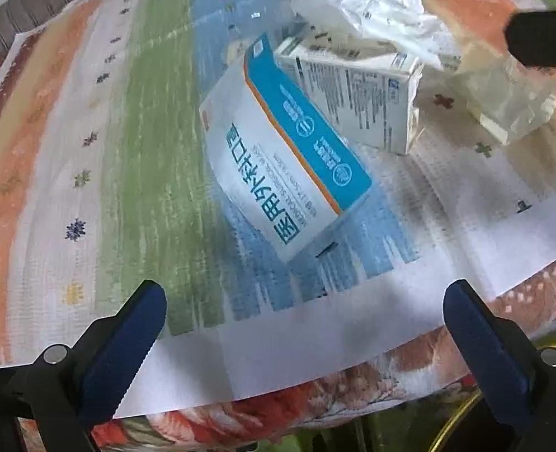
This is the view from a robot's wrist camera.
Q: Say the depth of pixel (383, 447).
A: I'd estimate 413 millimeters.
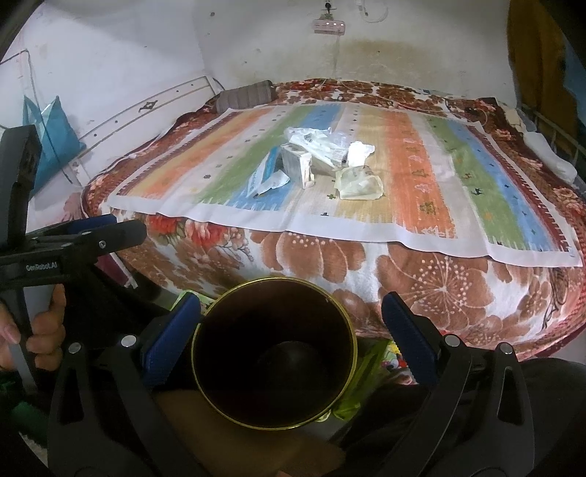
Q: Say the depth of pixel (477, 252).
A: I'd estimate 275 millimeters.
